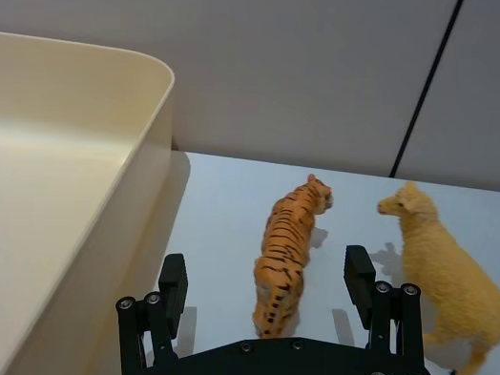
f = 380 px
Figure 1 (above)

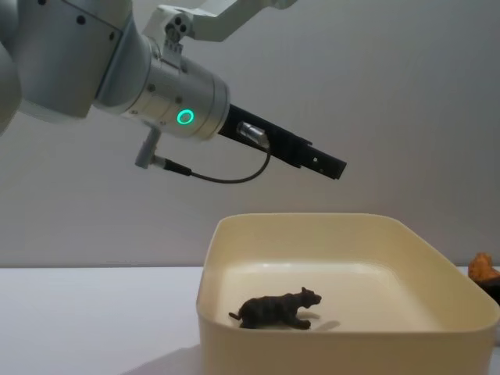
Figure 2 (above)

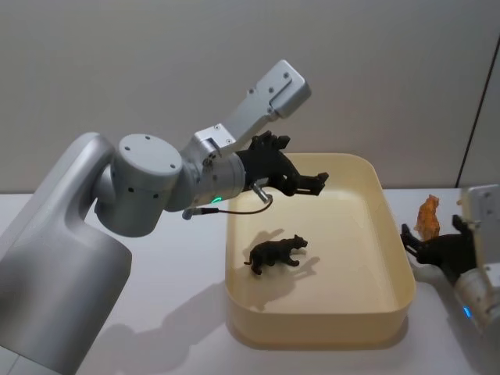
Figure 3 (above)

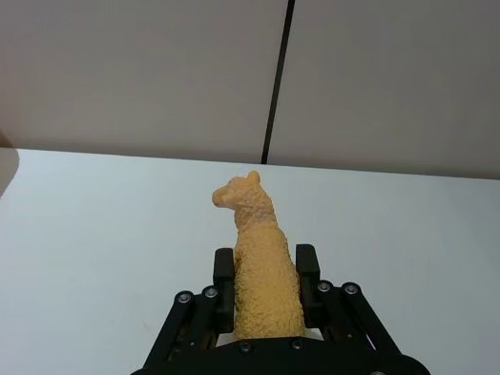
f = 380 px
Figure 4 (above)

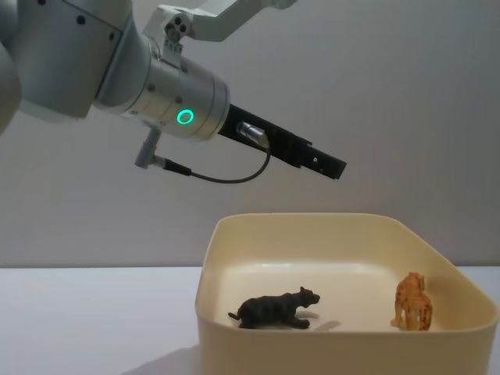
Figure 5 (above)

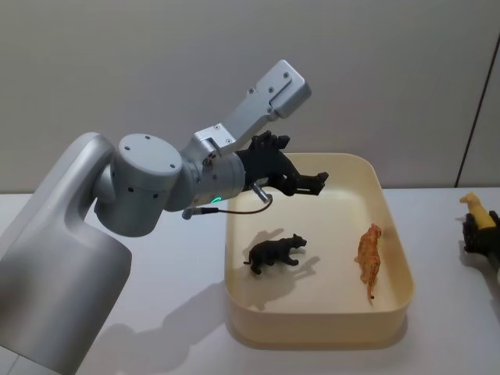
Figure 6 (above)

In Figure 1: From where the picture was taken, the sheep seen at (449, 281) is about 0.172 m away.
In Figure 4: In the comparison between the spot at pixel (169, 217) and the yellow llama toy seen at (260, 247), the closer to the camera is the yellow llama toy seen at (260, 247).
